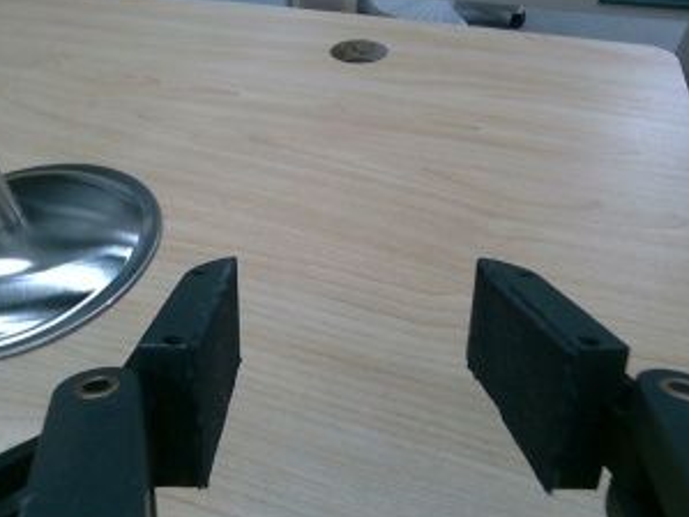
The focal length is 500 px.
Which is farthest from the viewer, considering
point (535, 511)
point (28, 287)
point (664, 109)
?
point (664, 109)

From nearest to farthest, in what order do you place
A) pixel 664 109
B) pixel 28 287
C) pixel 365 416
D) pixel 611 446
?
pixel 611 446 < pixel 365 416 < pixel 28 287 < pixel 664 109

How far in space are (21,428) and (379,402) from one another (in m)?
0.14

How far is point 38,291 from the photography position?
8.81 inches

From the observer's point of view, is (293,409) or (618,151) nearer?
(293,409)

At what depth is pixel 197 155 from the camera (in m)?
0.32

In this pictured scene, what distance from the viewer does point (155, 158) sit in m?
0.31

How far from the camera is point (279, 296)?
23.2cm

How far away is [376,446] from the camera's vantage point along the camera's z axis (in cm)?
18.2

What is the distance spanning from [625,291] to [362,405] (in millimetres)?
137

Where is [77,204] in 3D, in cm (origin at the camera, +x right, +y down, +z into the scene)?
(-14.8, -3.0, 26.8)

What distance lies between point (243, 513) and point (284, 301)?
0.09 meters

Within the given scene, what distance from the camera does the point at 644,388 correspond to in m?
0.07

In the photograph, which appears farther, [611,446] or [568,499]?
[568,499]

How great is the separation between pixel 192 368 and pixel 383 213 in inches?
8.43

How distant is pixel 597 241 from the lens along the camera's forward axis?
0.26 metres

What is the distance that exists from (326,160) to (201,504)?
210mm

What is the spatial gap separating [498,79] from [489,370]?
347 mm

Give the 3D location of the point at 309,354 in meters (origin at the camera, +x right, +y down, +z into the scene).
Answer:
(-0.015, 0.040, 0.210)

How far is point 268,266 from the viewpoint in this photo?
0.25 m

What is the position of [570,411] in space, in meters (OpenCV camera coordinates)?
(0.032, 0.022, 0.074)

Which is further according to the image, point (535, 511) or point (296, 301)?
point (296, 301)

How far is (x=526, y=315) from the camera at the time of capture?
83 mm
